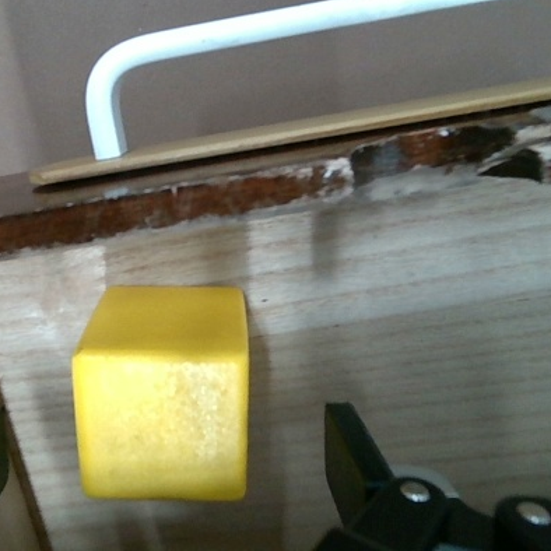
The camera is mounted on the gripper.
[request] If a spotlight crossed the photo starting at the left edge, would it light the yellow block at pixel (160, 362) before or after lighting the centre?
[reply] Before.
[request] Compared with panning right, does panning the camera left carry less or more chance of the yellow block at pixel (160, 362) blocking the middle of the view?
[reply] More.
